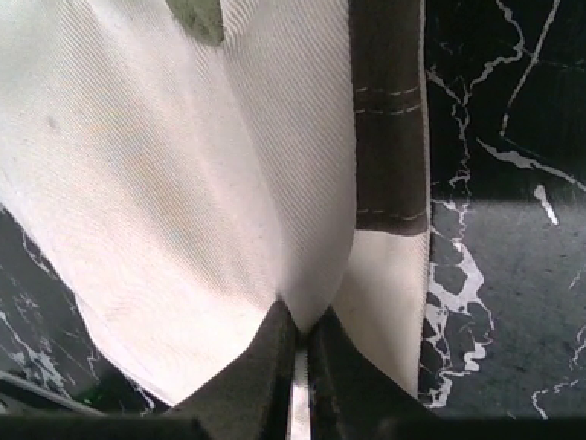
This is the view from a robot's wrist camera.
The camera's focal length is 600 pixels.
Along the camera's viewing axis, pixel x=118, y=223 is 153 mm out.
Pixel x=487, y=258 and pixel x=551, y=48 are 58 mm apart.
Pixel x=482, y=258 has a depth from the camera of 154 mm.
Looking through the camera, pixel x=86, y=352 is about 344 mm away.
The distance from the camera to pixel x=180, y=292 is 160 mm.
